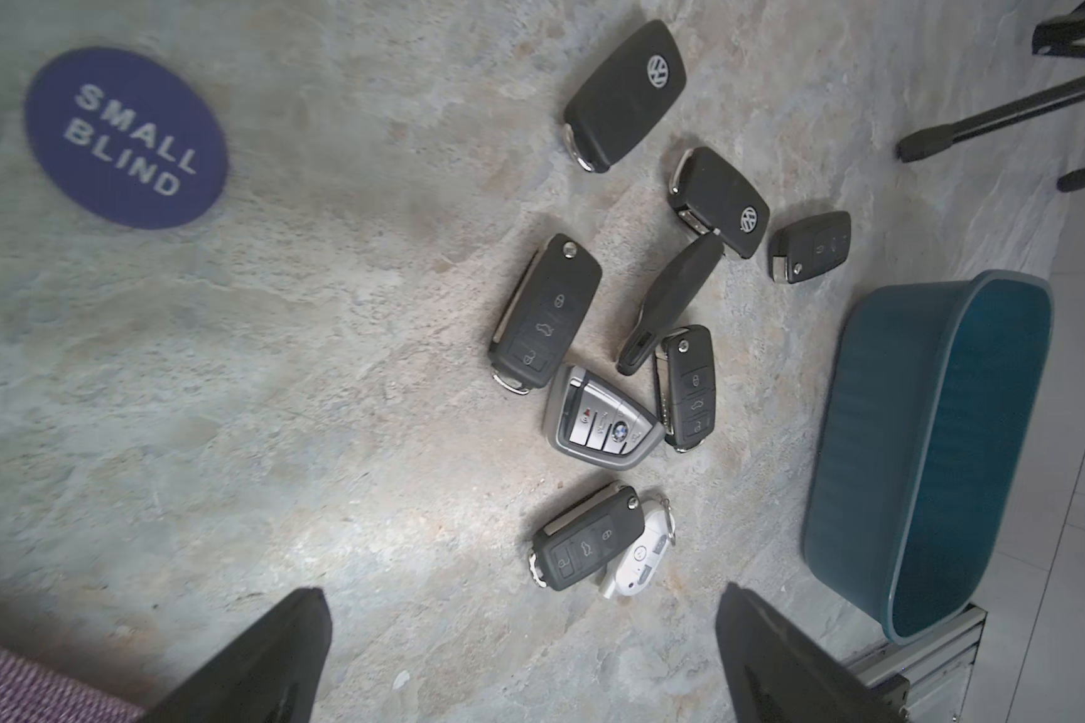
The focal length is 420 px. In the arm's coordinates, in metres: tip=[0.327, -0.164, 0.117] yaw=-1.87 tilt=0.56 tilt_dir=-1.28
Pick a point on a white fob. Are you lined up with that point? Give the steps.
White fob: pixel (631, 570)
Spot straight below the gripper: (419, 448)
Gap right in the image ≈ 0.114 m
Gap up in the image ≈ -0.084 m
Image right, in the arm's axes = (cos(yaw), sin(yaw)) = (cos(-1.87), sin(-1.87)) = (-0.295, -0.956)
Image up, in the arm's axes = (-sin(yaw), cos(yaw)) = (0.956, -0.295)
Move = gap right · image right + gap up · image up = 0.114 · (-0.295, -0.956) + (-0.084) · (0.956, -0.295) = (-0.114, -0.084) m
Target = tip + move = (0.327, -0.164) + (-0.114, -0.084) = (0.213, -0.248) m
Distance to move = √((-0.114)² + (-0.084)²) = 0.142 m
Lined up (within 0.02 m)? 0.142 ≥ 0.02, so no
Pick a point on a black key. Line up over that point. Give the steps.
Black key: pixel (631, 91)
Spot straight below the gripper: (419, 448)
Gap right in the image ≈ 0.093 m
Gap up in the image ≈ 0.144 m
Image right, in the arm's axes = (cos(yaw), sin(yaw)) = (cos(-1.87), sin(-1.87)) = (-0.295, -0.956)
Image up, in the arm's axes = (-sin(yaw), cos(yaw)) = (0.956, -0.295)
Move = gap right · image right + gap up · image up = 0.093 · (-0.295, -0.956) + 0.144 · (0.956, -0.295) = (0.110, -0.131) m
Target = tip + move = (0.327, -0.164) + (0.110, -0.131) = (0.437, -0.295) m
Distance to move = √(0.110² + (-0.131)²) = 0.171 m
Lined up already (within 0.02 m)? 0.171 ≥ 0.02, so no
